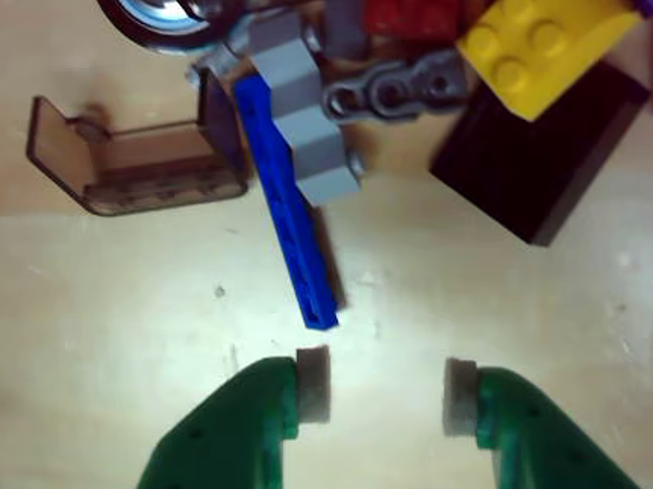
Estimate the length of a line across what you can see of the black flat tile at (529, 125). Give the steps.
Physical span: about 3.9 cm
Edge pixels: (476, 89), (598, 173)
Apparent span = sqrt((598 - 476)^2 + (173 - 89)^2) = 148 px
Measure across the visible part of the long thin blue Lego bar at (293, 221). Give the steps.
Physical span: about 7.7 cm
Edge pixels: (248, 75), (327, 329)
Apparent span = sqrt((327 - 248)^2 + (329 - 75)^2) = 266 px
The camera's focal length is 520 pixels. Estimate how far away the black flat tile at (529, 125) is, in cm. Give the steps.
Depth = focal length * physical span / apparent span = 520 * 3.9 / 148 = 13.7 cm
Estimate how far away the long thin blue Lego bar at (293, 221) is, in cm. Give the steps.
Depth = focal length * physical span / apparent span = 520 * 7.7 / 266 = 15.1 cm
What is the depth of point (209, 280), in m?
0.17
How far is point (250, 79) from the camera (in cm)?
14.4
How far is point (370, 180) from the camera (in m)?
0.16
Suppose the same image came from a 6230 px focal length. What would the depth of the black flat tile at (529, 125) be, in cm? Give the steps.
Depth = focal length * physical span / apparent span = 6230 * 3.9 / 148 = 164.2 cm
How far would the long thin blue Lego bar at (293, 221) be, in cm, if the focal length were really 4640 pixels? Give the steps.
Depth = focal length * physical span / apparent span = 4640 * 7.7 / 266 = 134.3 cm
